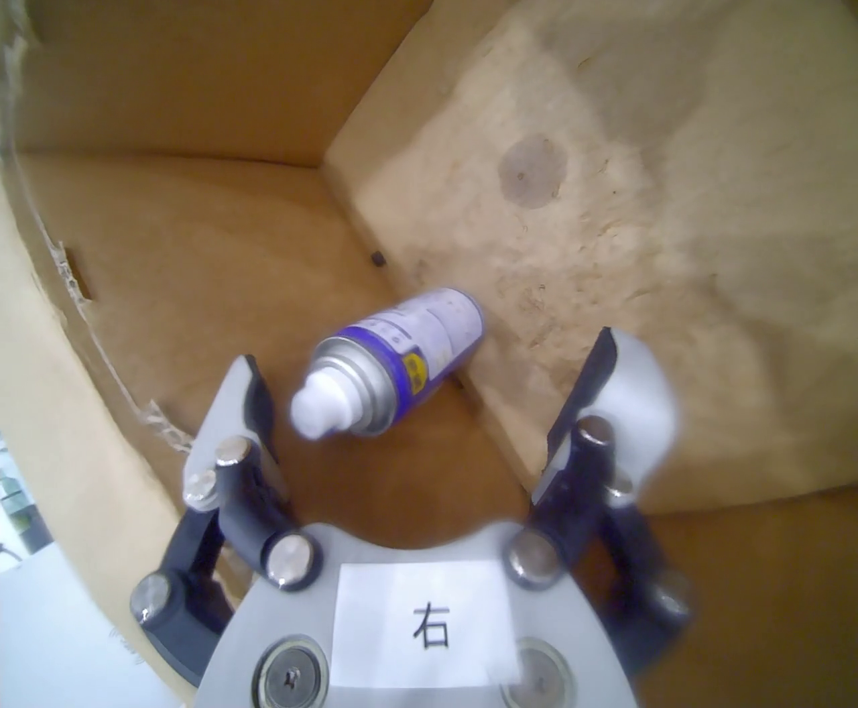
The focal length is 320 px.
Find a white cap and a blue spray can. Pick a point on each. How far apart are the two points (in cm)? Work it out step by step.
White cap: pixel (329, 404), depth ≈ 11.0 cm
Blue spray can: pixel (383, 365), depth ≈ 11.5 cm
Offset across the image ≈ 2.2 cm
Depth offset = 11.5 − 11.0 = 0.5 cm
Straight-line distance = √(offset across the image² + depth offset²) = √(2.2² + 0.5²) = 2.3 cm
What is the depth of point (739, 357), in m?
0.128
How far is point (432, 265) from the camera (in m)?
0.193
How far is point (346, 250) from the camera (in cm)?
19.7
